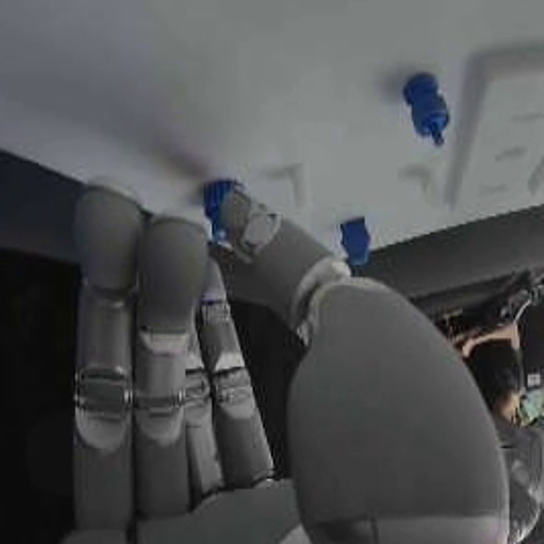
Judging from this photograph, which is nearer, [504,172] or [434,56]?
[434,56]

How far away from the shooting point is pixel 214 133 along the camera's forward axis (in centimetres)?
10.6

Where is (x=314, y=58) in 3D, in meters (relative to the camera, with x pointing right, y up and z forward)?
(0.014, 0.057, 0.082)

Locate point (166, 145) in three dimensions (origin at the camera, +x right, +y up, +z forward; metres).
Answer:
(-0.043, 0.043, 0.106)

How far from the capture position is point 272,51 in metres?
0.078

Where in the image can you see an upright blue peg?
(219, 204)

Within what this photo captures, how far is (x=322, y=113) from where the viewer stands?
0.104m

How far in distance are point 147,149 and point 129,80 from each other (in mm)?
31

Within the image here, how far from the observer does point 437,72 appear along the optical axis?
0.084 m

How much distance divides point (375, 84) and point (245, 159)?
62mm

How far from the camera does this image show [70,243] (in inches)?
6.54

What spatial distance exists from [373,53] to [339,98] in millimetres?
20

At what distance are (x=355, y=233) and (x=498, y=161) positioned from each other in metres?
0.100

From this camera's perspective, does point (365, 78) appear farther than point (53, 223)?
No

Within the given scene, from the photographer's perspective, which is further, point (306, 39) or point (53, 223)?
point (53, 223)

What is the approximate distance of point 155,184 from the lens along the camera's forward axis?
4.97 inches

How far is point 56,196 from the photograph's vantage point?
118mm

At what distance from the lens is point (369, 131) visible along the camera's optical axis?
0.115m
